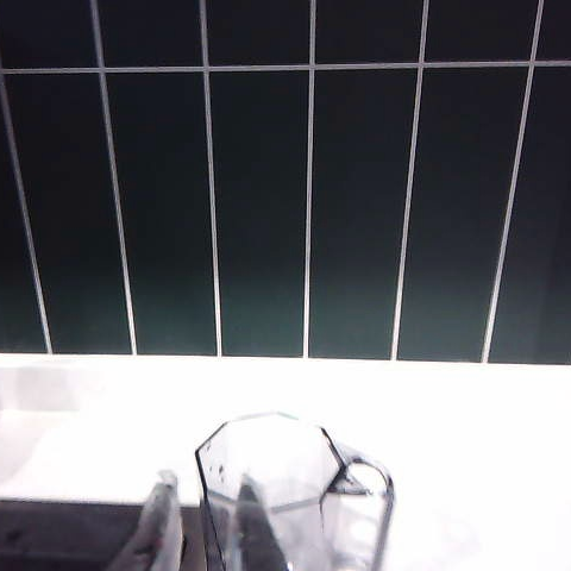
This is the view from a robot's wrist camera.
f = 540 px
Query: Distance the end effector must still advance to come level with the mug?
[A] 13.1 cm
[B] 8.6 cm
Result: A
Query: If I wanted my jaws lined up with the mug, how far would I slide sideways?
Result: 1.9 cm right.
